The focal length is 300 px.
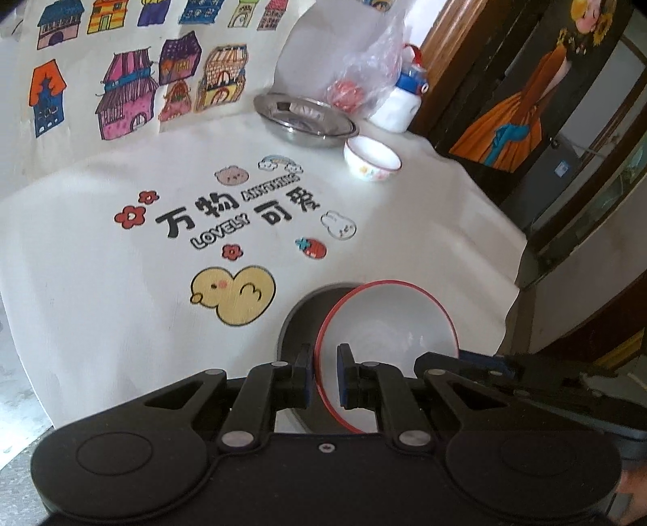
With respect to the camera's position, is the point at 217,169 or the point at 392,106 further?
the point at 392,106

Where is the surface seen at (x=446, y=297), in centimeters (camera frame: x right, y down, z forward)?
(13.9, 2.2, 33.0)

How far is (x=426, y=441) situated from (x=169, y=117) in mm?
418

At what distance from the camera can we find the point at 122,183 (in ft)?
0.823

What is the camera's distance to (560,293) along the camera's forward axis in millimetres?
1179

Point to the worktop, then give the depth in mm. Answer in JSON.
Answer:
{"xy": [425, 227], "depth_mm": 398}

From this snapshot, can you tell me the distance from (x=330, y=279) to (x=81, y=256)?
22.9cm

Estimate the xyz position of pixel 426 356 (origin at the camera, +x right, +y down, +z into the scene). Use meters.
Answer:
(0.060, 0.046, 0.168)

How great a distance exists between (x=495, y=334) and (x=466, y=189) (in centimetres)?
33.8

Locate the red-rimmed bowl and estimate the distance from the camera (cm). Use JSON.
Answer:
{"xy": [388, 328], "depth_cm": 17.8}

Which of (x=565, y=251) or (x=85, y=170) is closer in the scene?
(x=85, y=170)

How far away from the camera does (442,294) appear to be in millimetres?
330

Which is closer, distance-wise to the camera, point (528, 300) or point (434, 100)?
point (434, 100)

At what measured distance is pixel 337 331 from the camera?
0.162 m

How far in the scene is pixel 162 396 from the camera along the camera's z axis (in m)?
0.072

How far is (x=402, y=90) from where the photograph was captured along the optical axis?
495mm

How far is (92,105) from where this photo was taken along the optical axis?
0.692 ft

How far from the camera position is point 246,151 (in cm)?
35.3

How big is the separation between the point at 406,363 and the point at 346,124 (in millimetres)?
397
